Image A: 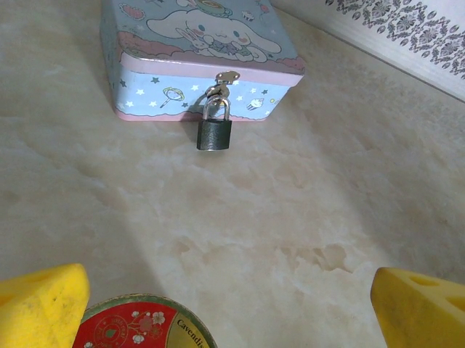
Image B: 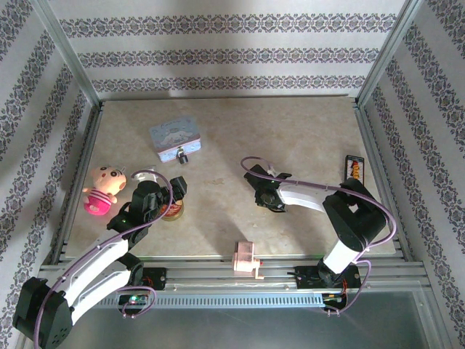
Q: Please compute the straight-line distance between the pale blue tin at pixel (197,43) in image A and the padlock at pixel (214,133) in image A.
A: 77 millimetres.
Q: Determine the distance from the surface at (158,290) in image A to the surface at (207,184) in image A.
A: 100 millimetres.
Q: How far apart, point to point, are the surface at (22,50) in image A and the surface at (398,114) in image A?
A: 525 millimetres.
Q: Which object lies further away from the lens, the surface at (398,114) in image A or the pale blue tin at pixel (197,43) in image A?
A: The surface at (398,114) in image A.
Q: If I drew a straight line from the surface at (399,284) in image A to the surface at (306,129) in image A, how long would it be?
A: 295 millimetres.
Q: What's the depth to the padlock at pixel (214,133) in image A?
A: 264 millimetres.
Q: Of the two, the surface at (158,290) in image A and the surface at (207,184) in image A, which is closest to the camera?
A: The surface at (158,290) in image A.
